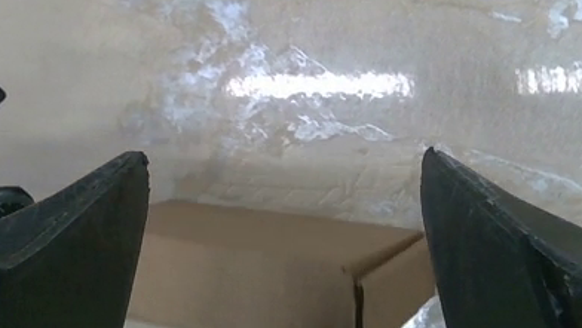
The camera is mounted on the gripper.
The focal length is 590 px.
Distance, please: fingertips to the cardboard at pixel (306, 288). 4 centimeters
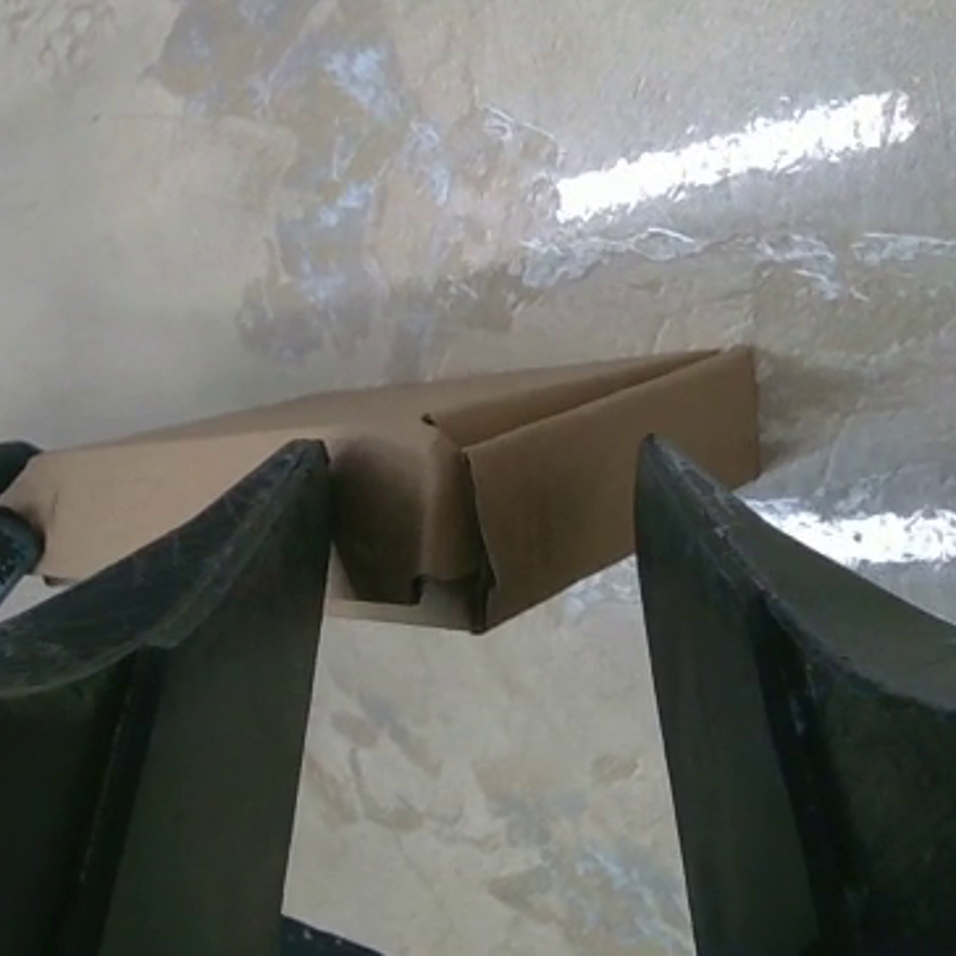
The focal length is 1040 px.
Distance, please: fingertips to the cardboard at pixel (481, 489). 1 centimeter
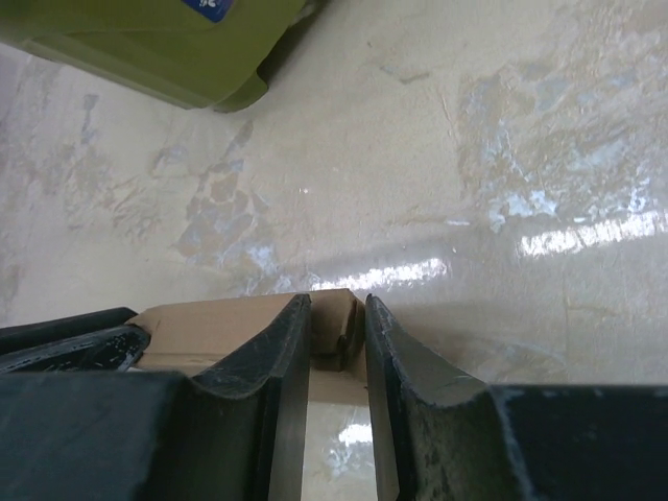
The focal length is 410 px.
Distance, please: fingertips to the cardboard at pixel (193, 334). 7 centimeters
